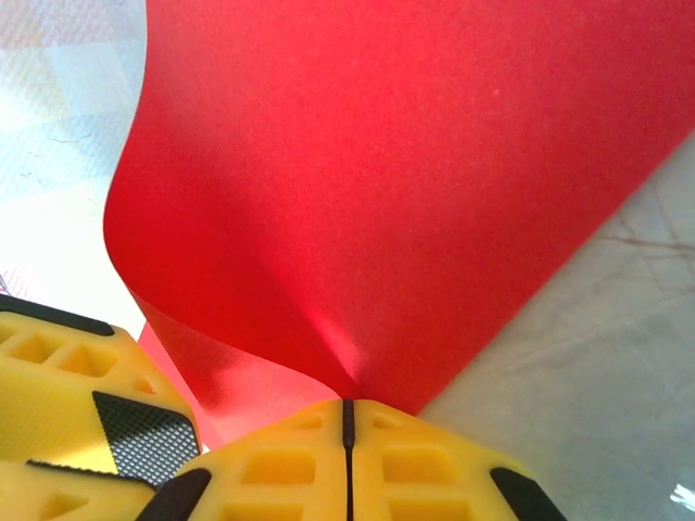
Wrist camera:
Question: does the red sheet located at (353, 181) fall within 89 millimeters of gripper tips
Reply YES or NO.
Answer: YES.

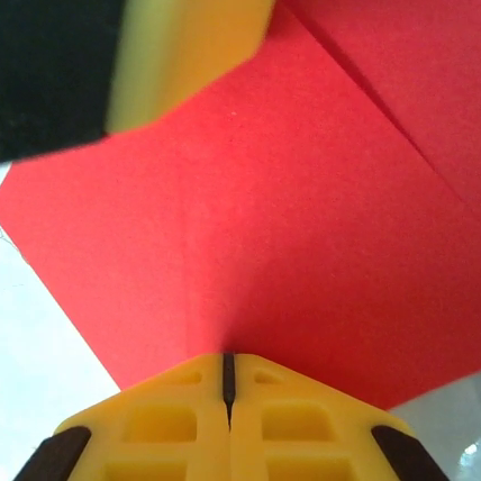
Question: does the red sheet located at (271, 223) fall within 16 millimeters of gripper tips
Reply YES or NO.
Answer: NO.

